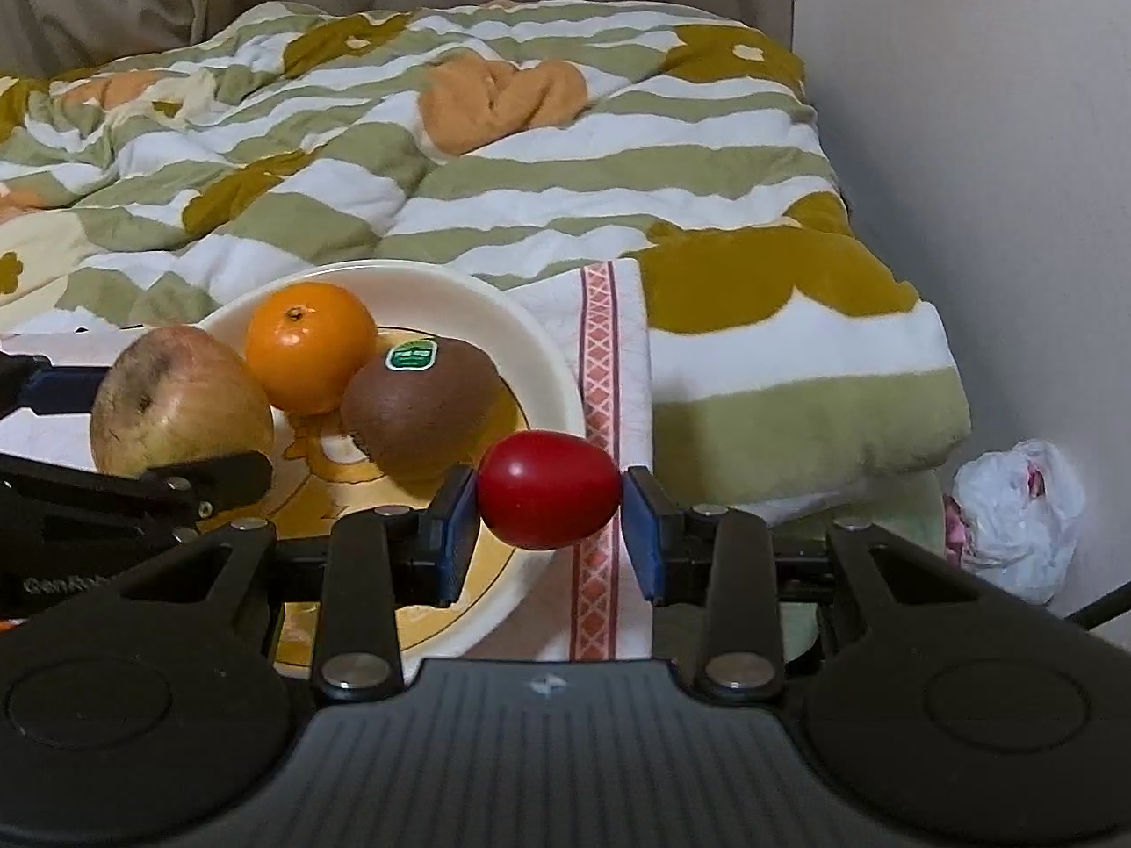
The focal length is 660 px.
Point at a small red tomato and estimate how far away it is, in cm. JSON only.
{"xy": [551, 489], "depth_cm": 13.1}
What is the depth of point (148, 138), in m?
0.83
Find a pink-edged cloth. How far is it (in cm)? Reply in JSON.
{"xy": [608, 348], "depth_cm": 29.6}
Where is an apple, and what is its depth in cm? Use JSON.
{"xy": [182, 414], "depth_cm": 19.7}
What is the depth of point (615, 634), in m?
0.20
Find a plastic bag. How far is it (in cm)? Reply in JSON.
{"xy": [1016, 506], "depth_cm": 46.7}
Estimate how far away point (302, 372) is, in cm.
24.9
